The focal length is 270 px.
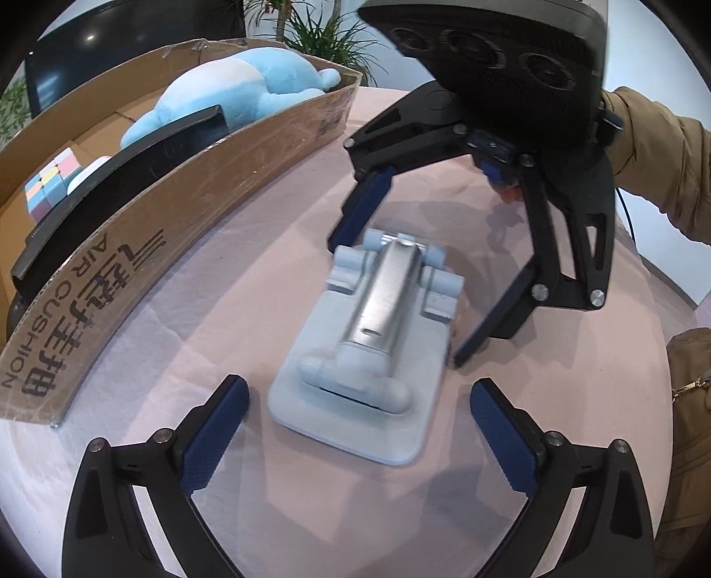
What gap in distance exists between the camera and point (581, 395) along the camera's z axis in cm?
10.9

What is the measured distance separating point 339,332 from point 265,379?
41mm

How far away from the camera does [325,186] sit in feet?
0.71

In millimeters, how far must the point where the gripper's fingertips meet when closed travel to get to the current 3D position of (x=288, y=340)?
35

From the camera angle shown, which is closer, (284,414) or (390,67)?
(284,414)

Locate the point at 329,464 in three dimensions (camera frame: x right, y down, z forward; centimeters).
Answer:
(-1.0, 6.8, 9.7)

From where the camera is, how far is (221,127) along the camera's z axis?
130 millimetres

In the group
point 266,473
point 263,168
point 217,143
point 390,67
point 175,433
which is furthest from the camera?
point 390,67

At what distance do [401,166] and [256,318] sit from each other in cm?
11.5

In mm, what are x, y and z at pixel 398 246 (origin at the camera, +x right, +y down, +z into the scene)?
(22, -25, 136)

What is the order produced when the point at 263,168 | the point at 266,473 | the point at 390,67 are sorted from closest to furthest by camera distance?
1. the point at 266,473
2. the point at 263,168
3. the point at 390,67

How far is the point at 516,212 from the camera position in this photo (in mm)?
207

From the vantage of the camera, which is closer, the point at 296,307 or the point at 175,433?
the point at 175,433

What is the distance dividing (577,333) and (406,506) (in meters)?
0.14

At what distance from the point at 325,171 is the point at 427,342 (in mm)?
183

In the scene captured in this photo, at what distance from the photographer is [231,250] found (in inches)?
6.61

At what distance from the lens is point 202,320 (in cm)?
13.6

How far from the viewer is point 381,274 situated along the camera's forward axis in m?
0.13

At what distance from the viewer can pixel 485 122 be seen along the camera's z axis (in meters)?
0.11

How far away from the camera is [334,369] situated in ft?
0.35

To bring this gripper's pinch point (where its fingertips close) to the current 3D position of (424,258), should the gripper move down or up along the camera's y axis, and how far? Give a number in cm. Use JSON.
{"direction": "up", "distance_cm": 5.5}

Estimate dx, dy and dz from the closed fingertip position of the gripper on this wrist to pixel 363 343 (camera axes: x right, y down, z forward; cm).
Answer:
(0.4, -1.6, -2.0)

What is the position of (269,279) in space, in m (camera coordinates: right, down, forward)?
(-0.049, -0.010, 0.154)

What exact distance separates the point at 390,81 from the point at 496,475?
2009 mm

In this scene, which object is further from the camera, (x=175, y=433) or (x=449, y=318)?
(x=449, y=318)

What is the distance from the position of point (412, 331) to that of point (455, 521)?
9.2 centimetres

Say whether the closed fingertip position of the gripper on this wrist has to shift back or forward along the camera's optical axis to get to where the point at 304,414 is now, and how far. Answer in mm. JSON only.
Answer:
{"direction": "back", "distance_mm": 24}
